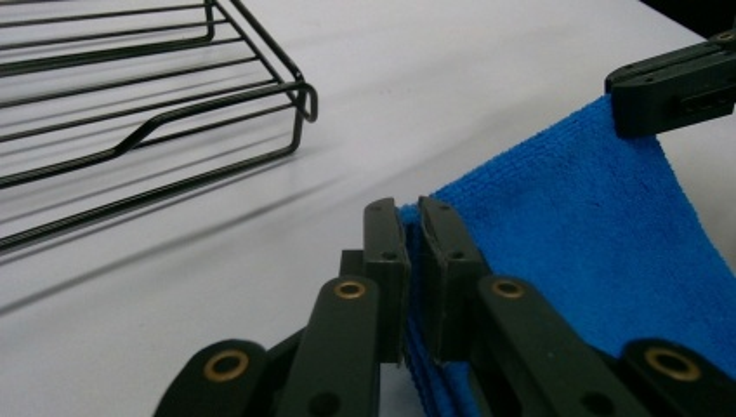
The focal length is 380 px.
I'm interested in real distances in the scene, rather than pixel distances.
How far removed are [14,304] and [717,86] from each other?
26.2 cm

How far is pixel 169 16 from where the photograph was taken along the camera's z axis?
243 mm

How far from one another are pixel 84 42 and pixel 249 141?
118 millimetres

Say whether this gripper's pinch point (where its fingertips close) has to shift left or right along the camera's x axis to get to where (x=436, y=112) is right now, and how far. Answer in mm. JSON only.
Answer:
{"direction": "right", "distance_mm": 34}

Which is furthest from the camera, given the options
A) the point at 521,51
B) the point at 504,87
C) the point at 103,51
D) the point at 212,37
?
the point at 521,51

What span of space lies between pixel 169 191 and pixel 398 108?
139 millimetres

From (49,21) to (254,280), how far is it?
0.205m

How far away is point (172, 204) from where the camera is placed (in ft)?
0.536

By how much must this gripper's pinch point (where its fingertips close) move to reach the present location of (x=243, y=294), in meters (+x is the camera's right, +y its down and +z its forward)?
(-0.058, 0.026, 0.033)

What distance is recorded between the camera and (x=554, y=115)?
267mm

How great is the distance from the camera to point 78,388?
0.387ft

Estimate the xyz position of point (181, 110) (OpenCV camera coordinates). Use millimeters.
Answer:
(-60, -32, 121)

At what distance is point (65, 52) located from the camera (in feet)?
0.670

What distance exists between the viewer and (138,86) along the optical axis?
7.92 inches

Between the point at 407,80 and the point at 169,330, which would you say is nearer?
the point at 169,330

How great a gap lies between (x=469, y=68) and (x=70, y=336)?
0.278 metres

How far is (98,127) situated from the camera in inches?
7.05

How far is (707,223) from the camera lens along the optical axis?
9.05 inches

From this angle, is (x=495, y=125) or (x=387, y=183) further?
(x=495, y=125)

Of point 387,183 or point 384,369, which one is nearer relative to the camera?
point 384,369

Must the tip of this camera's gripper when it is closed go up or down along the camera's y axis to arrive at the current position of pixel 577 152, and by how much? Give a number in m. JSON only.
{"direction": "up", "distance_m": 0.025}

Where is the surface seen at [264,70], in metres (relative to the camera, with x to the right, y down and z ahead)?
(-0.064, -0.085, 0.231)

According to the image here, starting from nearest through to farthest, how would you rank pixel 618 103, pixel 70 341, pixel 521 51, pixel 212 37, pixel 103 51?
1. pixel 70 341
2. pixel 618 103
3. pixel 103 51
4. pixel 212 37
5. pixel 521 51

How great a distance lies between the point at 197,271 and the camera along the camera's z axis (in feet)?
0.485

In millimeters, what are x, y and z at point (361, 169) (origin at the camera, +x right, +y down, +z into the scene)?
(-3, -21, 198)

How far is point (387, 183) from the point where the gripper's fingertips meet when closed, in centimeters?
8.5

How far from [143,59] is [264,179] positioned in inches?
4.38
